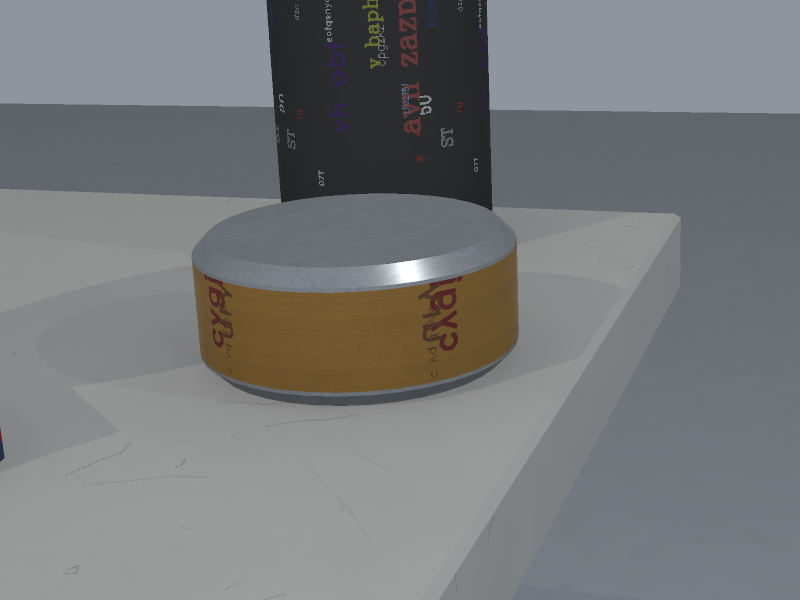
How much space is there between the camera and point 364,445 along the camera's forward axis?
0.314m

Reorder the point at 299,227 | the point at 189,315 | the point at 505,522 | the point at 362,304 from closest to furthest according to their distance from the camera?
the point at 505,522
the point at 362,304
the point at 299,227
the point at 189,315

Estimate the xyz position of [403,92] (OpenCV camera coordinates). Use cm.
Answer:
(0.1, -6.5, 43.5)

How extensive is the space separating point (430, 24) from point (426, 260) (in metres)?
0.126

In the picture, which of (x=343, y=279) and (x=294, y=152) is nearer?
(x=343, y=279)

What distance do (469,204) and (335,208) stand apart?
37 mm

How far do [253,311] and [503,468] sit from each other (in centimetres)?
7.5

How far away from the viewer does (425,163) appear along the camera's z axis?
44.3 cm

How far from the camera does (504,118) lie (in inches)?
188.18

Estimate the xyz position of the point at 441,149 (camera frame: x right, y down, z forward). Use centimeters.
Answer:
(1.3, -4.8, 44.5)

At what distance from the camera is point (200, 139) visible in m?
4.662

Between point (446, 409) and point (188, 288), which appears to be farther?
point (188, 288)

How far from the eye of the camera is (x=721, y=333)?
253.5cm

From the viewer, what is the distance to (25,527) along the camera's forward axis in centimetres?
28.2

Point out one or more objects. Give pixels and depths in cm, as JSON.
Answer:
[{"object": "can", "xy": [356, 298], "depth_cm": 32.6}]

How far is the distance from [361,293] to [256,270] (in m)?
0.027

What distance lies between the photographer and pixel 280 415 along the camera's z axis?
33.4cm

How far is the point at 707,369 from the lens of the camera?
7.747 feet
